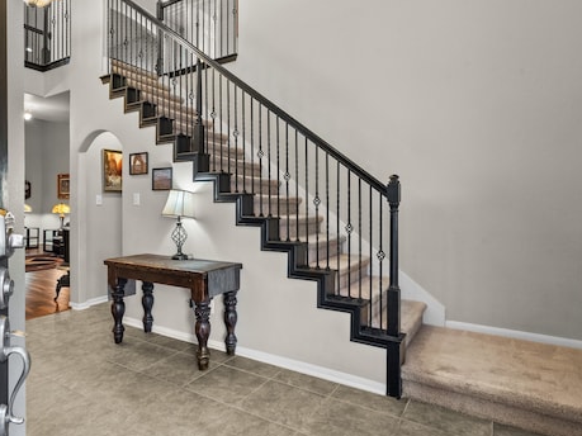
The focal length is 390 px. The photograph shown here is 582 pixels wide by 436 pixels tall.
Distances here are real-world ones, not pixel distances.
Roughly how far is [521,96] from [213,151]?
2.72 meters

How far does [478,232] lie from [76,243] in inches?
169

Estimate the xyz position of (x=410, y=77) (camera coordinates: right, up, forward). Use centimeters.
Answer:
(108, 130, 375)

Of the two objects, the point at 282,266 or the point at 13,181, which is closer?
the point at 13,181

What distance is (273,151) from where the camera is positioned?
443cm

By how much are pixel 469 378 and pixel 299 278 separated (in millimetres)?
1234

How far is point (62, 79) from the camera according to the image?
491 centimetres

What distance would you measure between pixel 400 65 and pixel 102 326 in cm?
390

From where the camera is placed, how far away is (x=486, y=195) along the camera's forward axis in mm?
3505

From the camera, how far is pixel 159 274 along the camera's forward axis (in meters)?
3.06

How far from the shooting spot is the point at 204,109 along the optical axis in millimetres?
4805

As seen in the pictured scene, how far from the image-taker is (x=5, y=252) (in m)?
0.80

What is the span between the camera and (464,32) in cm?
353

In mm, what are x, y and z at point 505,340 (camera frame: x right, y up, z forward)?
(1691, -974, 3388)

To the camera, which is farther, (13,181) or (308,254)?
(308,254)

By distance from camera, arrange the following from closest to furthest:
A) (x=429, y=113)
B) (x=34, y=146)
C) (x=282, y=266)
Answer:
(x=282, y=266) < (x=429, y=113) < (x=34, y=146)

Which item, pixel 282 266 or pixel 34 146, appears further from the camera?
pixel 34 146

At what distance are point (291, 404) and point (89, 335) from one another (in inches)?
86.9

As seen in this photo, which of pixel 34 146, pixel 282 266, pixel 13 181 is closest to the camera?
pixel 13 181

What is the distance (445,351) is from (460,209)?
123 centimetres

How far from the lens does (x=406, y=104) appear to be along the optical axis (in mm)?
3771

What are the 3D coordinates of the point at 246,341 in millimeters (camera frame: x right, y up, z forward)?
(-378, -1016, 3248)

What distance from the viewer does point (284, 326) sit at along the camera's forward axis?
3.07 m
